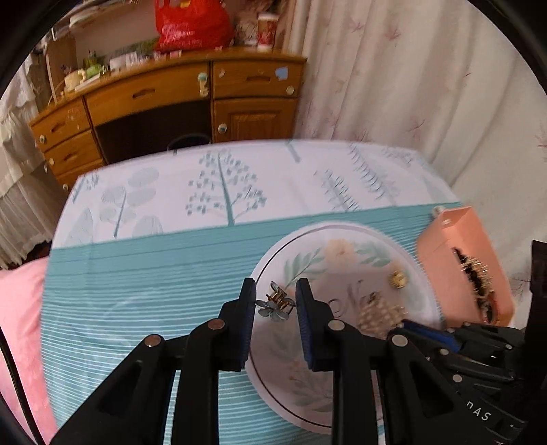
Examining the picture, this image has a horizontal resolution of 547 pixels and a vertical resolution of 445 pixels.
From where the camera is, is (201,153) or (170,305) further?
(201,153)

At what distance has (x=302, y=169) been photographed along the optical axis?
0.838 ft

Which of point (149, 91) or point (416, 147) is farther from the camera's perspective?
point (149, 91)

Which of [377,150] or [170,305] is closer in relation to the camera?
[170,305]

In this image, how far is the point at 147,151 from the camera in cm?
74.2

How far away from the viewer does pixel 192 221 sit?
0.636ft

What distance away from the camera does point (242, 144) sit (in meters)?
0.275

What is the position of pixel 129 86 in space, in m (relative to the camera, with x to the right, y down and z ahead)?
(-0.487, -0.494, 0.459)

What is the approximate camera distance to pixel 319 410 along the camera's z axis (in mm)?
112

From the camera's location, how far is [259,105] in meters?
0.694

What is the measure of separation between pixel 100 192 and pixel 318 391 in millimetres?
320

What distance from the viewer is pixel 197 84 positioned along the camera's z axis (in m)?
0.555

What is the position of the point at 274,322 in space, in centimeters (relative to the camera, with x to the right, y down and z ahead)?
(0.2, 6.9, 15.0)

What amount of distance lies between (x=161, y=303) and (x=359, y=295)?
16.8cm

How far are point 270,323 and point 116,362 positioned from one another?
13.6 cm

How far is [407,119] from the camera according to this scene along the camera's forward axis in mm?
390

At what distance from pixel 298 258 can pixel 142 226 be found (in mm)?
158
